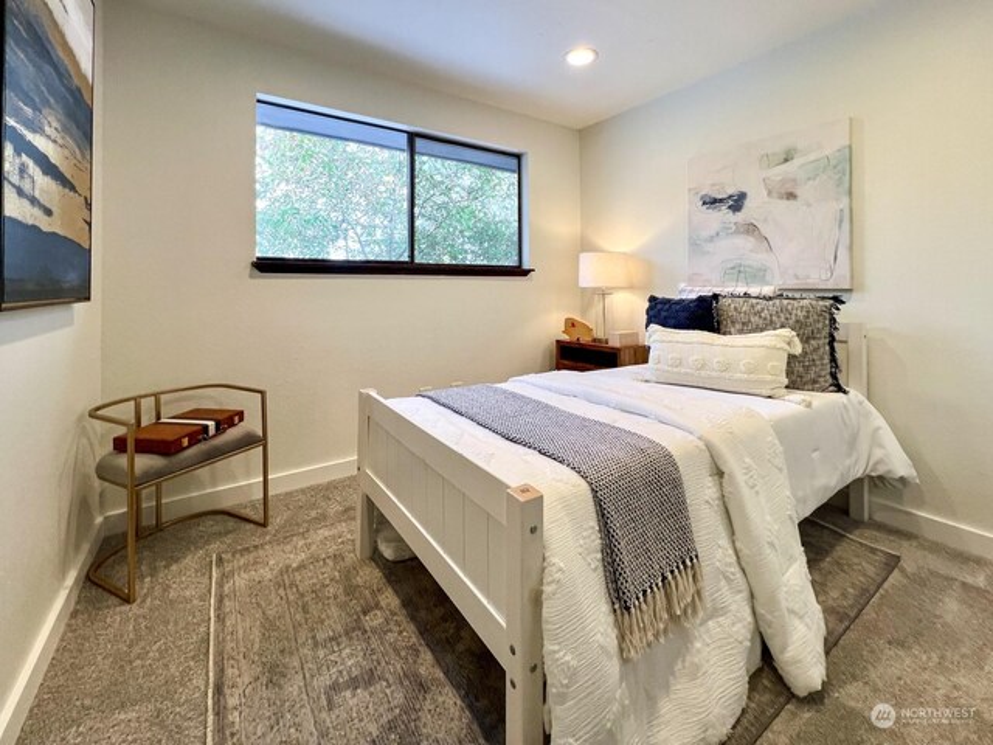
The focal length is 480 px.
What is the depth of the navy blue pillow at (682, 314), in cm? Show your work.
Opposite edges: (645, 314), (717, 315)
True span: about 36.0 cm
Span in the image = sqrt((717 - 645)^2 + (315 - 314)^2) = 72 px
Depth = focal length * true span / span in the image = 480 * 36.0 / 72 = 240.0 cm
